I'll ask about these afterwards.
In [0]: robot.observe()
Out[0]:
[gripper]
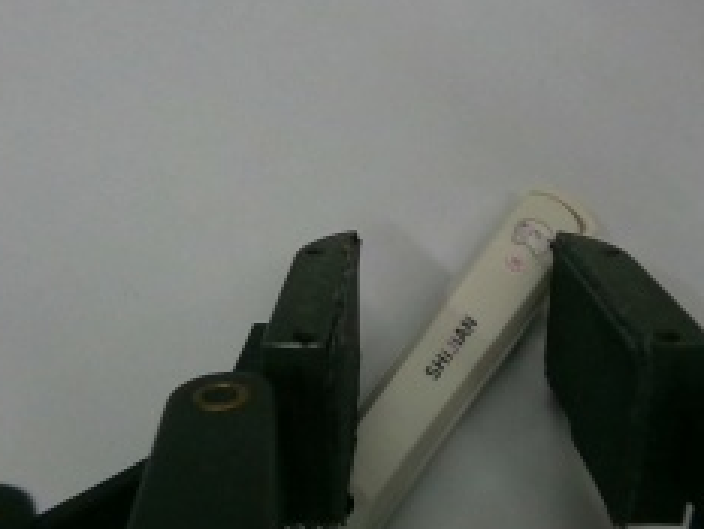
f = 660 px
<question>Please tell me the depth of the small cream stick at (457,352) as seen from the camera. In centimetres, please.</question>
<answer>approx. 10.4 cm</answer>
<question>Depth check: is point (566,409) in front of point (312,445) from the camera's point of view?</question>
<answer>no</answer>
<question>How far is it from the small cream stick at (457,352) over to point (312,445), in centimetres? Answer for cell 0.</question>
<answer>approx. 3.8 cm</answer>
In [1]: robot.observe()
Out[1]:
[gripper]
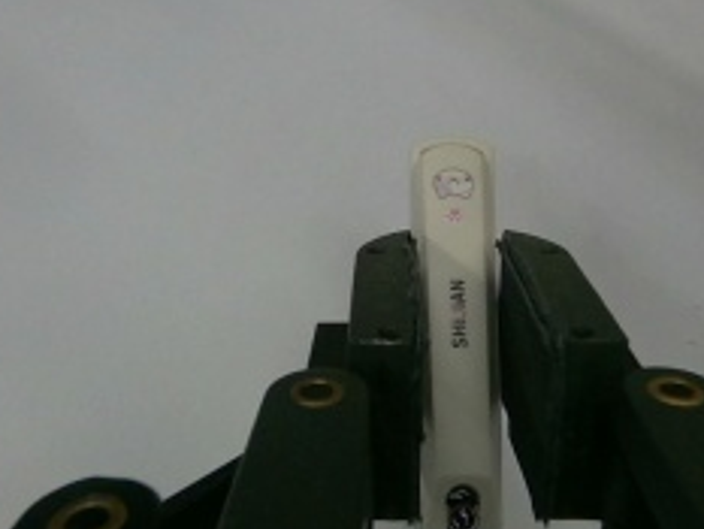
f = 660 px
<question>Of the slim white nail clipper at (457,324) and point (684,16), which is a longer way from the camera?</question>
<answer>point (684,16)</answer>
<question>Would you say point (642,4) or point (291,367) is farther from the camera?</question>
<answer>point (642,4)</answer>
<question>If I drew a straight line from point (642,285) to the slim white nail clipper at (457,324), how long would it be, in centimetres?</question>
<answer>approx. 7.8 cm</answer>
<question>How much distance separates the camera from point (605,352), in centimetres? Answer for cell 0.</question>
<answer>approx. 7.3 cm</answer>
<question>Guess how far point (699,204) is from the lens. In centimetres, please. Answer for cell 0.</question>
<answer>approx. 11.4 cm</answer>
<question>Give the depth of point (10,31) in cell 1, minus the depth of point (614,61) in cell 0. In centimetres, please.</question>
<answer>9.9 cm</answer>
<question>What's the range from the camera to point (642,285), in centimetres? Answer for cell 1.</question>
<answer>approx. 14.9 cm</answer>
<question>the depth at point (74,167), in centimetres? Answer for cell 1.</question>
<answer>approx. 19.4 cm</answer>
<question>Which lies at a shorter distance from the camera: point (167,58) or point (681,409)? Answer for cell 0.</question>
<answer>point (681,409)</answer>
